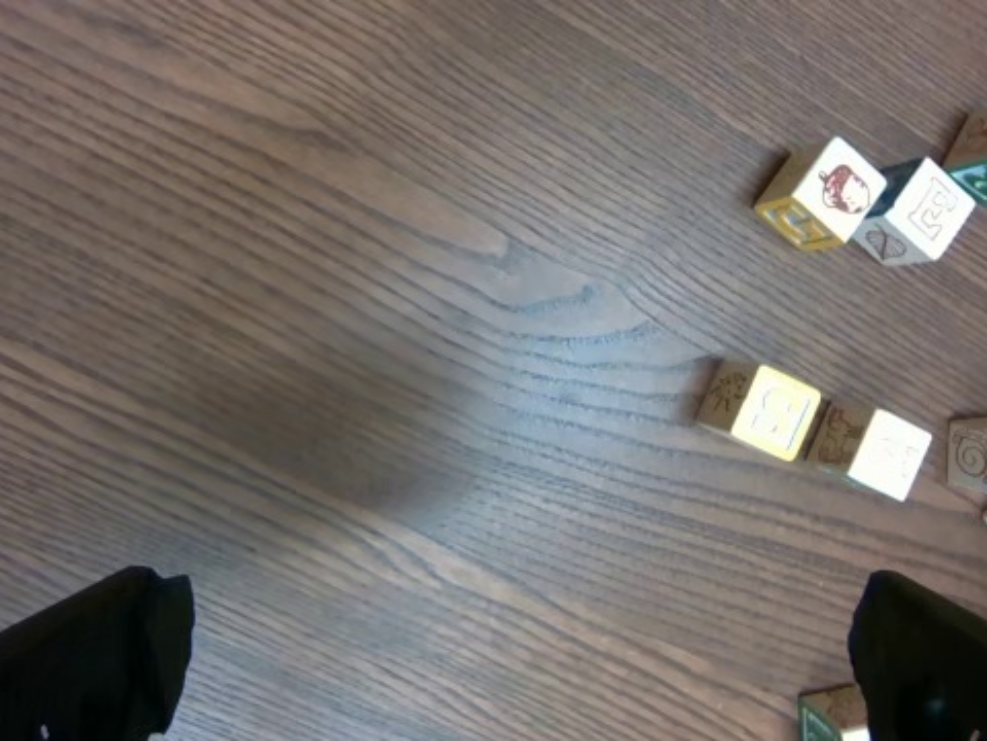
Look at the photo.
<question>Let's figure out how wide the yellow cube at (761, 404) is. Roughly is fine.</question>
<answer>4 centimeters</answer>
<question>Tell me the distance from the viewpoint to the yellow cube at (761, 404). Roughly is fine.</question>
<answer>26 centimeters</answer>
